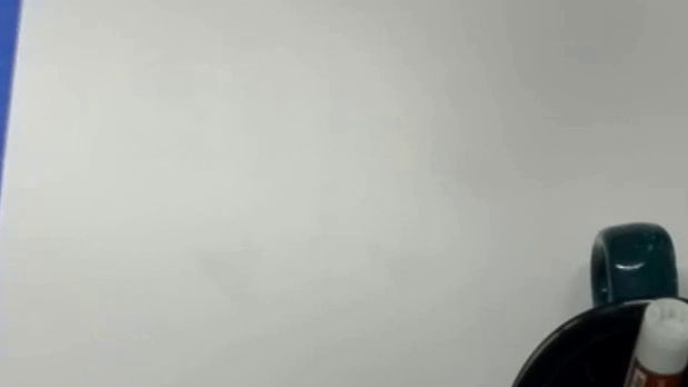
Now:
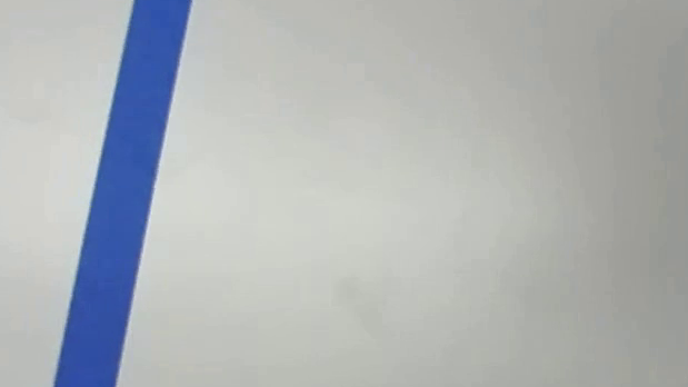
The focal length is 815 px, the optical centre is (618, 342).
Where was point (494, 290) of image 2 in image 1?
[354, 259]
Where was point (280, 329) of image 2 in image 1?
[144, 303]
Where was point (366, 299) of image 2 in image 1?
[228, 271]
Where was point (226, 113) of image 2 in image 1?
[71, 88]
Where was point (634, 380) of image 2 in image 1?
[493, 340]
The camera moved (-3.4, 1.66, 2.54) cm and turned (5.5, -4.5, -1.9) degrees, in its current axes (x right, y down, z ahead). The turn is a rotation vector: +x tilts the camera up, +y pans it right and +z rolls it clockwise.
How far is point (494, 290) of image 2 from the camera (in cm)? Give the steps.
Match in image 1: (354, 259)
Lens distortion: small
With the camera's turn undone = (354, 259) rotated by (-5.5, 4.5, 1.9) degrees = (426, 331)
Shift in x = 426 − 494 = -68 px
Pixels from centre = 426 − 618 = -192 px
Depth = (focal length × move right − pixels from centre × move ahead) / shift = (815 × (-3.4) − (-192) × 2.54) / (-68) = (-2771 − (-487.68)) / (-68) = -2283.32 / (-68) = 33.6 cm
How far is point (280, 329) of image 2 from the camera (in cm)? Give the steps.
Match in image 1: (144, 303)
Lens distortion: small
With the camera's turn undone = (144, 303) rotated by (-5.5, 4.5, 1.9) degrees = (227, 367)
Shift in x = 227 − 280 = -53 px
Pixels from centre = 227 − 618 = -391 px
Depth = (focal length × move right − pixels from centre × move ahead) / shift = (815 × (-3.4) − (-391) × 2.54) / (-53) = (-2771 − (-993.14)) / (-53) = -1777.86 / (-53) = 33.5 cm
